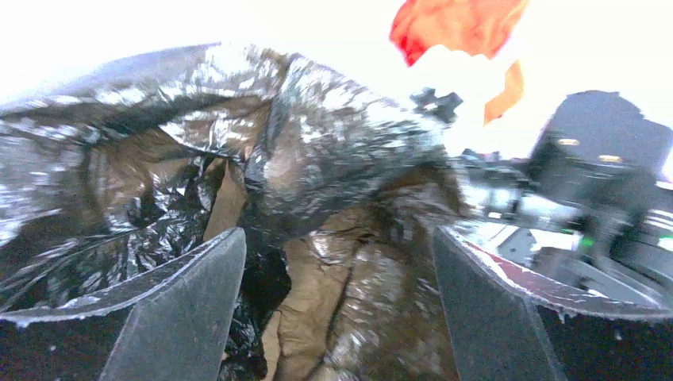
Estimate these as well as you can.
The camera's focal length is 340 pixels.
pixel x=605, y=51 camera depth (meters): 0.548
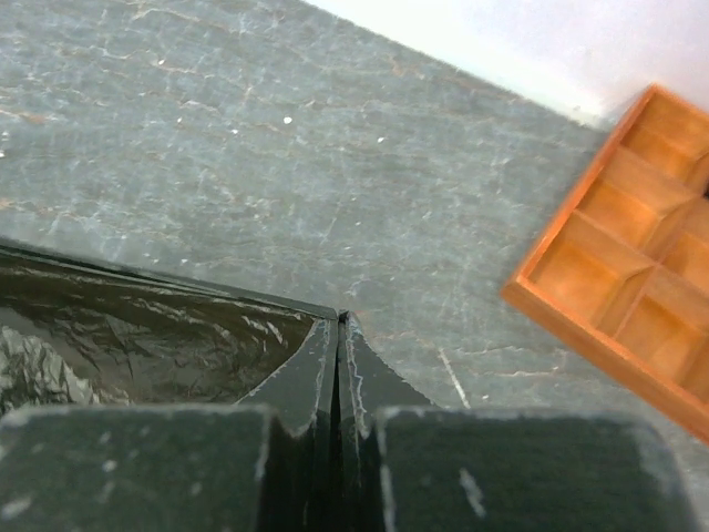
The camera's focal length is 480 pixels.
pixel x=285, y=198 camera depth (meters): 0.462
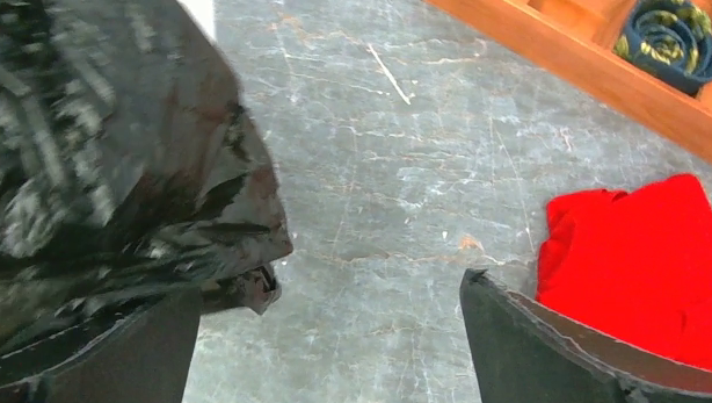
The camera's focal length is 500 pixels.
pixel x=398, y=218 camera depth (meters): 0.415
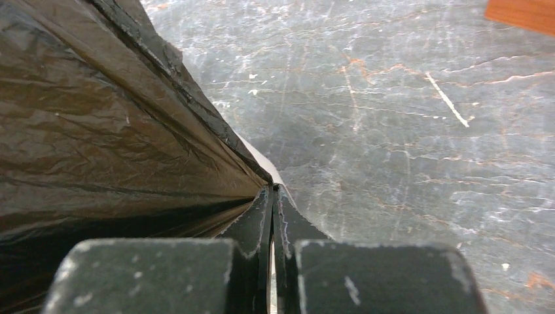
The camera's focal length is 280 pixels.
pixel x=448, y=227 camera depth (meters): 0.245
